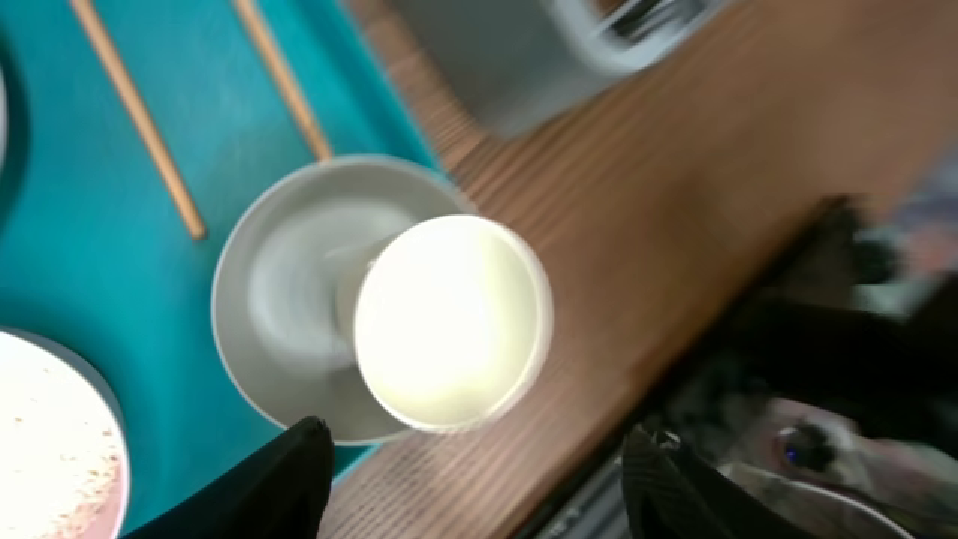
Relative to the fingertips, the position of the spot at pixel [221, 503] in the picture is lower.
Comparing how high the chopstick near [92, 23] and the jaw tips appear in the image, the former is higher.
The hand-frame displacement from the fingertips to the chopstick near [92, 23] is 154 millimeters left, 77 millimeters up and 144 millimeters forward.
